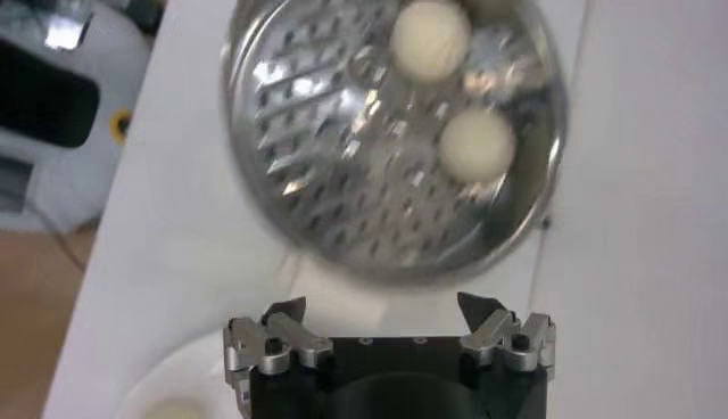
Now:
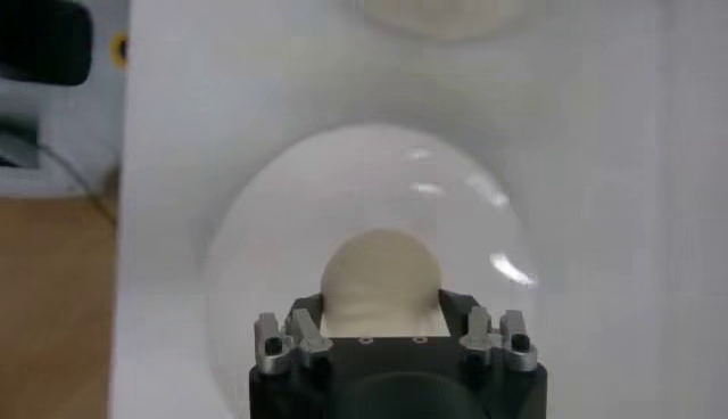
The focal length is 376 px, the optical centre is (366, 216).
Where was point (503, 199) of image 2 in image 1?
hidden
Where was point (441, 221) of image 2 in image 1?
hidden
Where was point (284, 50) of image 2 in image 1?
[217, 250]
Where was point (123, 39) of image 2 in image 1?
[124, 116]
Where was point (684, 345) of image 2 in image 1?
out of view
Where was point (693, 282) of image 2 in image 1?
out of view
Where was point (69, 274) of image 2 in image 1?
[26, 296]
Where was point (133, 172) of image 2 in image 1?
[76, 333]
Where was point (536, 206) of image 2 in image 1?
hidden
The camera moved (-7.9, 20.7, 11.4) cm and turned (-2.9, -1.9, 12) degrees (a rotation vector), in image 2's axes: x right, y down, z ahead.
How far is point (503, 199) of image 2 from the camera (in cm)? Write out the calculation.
In image 1: hidden, so can't triangulate
Depth: about 36.7 cm
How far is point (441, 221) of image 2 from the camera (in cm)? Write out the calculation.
In image 1: hidden, so can't triangulate
Depth: about 37.4 cm
